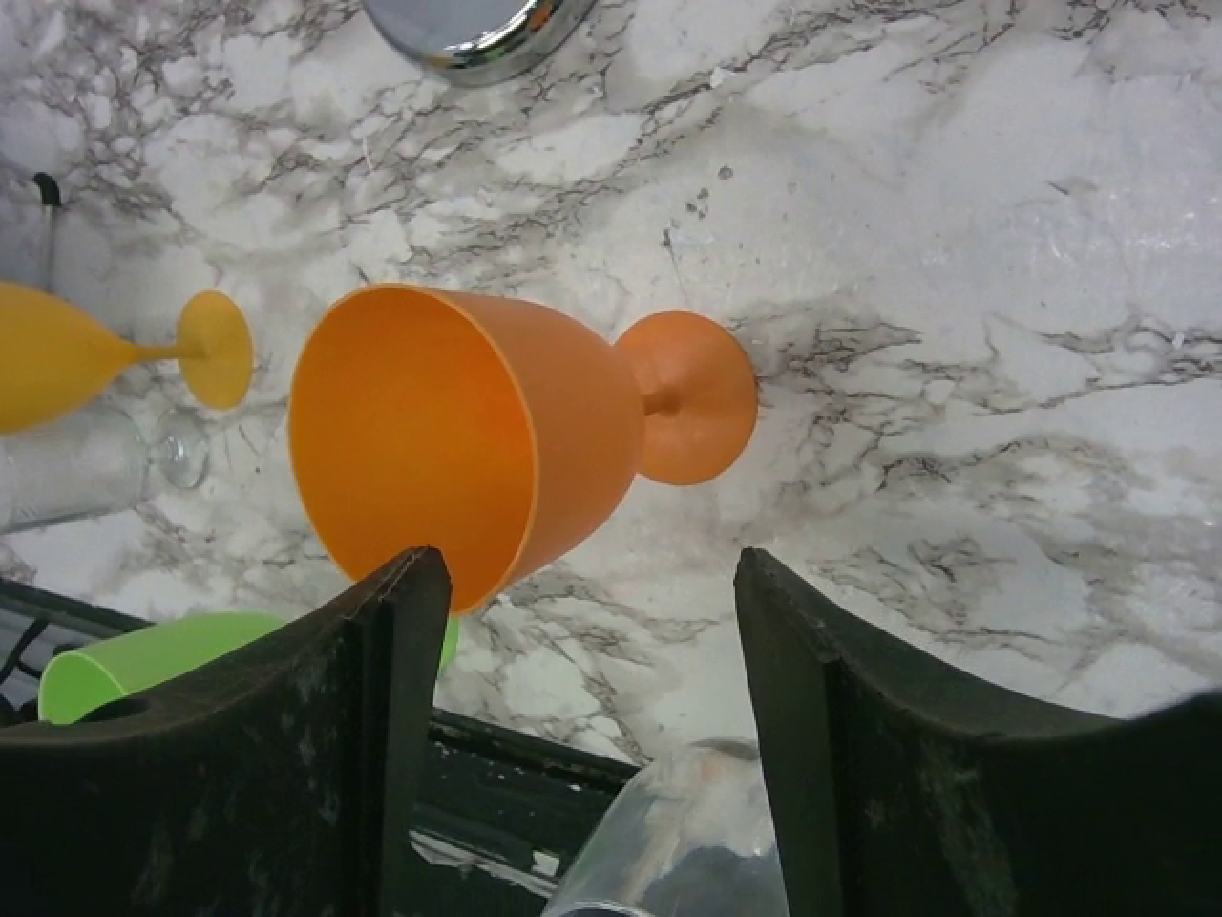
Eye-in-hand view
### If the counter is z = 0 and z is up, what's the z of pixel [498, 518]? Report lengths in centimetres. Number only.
11.9

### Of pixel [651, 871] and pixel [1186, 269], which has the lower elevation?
pixel [1186, 269]

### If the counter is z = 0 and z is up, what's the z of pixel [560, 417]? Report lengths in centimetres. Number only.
15.3

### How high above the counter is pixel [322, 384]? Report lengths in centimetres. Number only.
16.0

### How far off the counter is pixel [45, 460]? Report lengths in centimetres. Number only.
9.3

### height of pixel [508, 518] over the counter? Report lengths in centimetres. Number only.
11.7

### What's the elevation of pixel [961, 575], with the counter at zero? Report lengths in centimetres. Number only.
0.0

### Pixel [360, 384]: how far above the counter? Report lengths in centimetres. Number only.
15.1

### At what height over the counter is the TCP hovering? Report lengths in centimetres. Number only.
17.7

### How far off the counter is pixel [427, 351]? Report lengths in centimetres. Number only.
13.6

